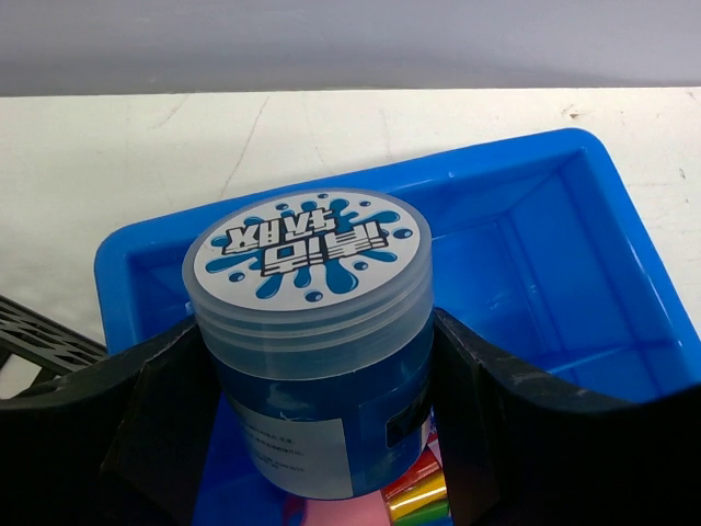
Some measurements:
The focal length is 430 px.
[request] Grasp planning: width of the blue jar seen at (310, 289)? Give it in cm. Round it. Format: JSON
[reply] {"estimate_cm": 5}
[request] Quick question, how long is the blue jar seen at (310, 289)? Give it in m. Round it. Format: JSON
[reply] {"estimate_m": 0.08}
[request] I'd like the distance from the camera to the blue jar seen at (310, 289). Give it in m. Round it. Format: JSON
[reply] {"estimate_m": 0.09}
